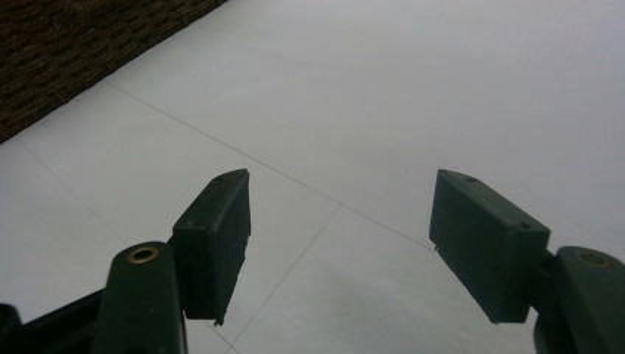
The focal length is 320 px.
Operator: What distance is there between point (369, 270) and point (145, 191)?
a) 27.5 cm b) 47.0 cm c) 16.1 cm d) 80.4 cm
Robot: c
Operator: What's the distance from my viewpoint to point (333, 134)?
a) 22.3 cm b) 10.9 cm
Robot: a
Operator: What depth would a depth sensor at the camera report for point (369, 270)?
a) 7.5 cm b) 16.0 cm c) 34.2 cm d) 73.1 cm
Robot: b
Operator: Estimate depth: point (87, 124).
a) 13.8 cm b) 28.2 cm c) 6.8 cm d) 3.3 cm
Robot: b
